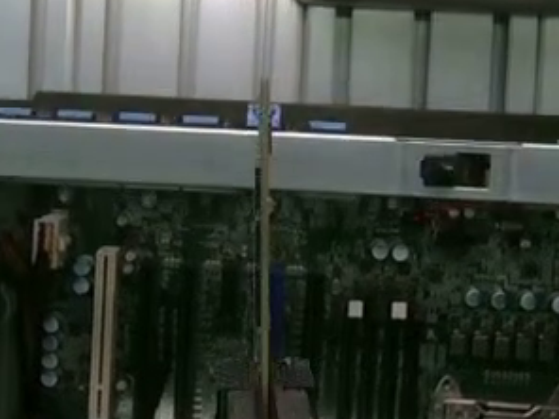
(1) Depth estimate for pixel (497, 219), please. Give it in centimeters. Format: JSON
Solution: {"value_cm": 36.9}
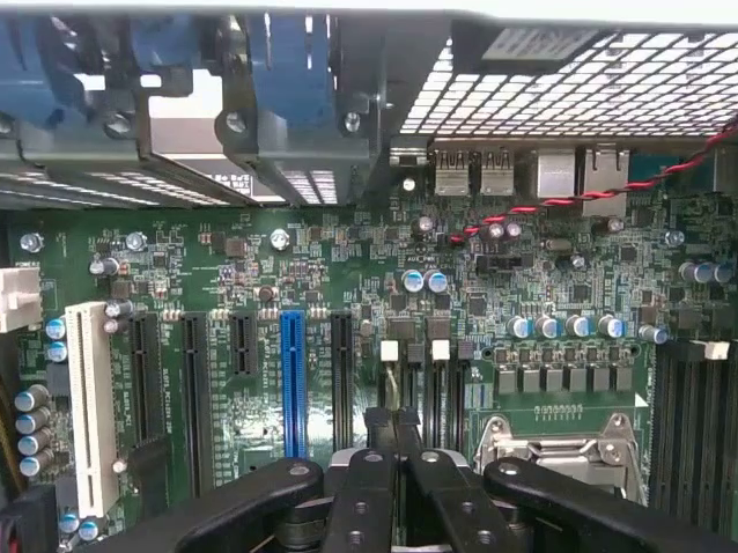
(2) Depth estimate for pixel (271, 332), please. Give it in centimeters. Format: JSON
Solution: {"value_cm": 19.2}
